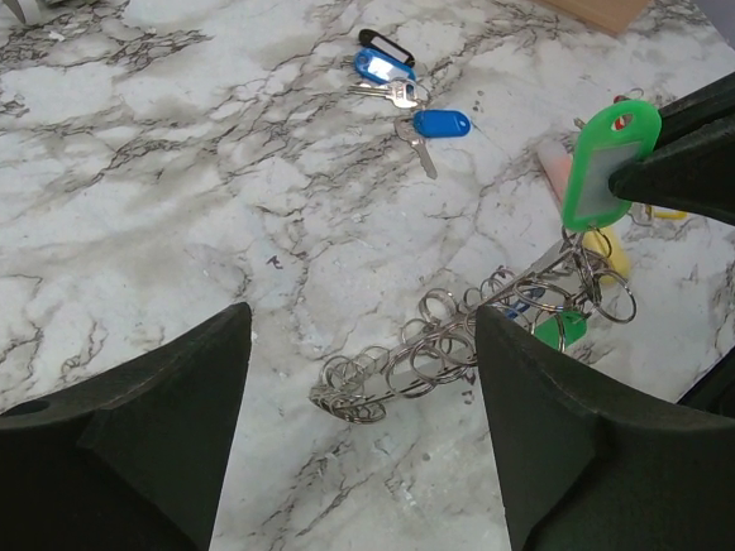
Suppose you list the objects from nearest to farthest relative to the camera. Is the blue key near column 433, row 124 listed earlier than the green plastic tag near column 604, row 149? No
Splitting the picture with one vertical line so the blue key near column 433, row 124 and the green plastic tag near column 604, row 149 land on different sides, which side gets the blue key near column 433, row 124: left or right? Left
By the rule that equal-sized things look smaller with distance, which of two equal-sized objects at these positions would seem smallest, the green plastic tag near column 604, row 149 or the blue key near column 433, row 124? The blue key
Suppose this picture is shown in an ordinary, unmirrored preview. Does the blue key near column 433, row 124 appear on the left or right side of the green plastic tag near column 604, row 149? Left
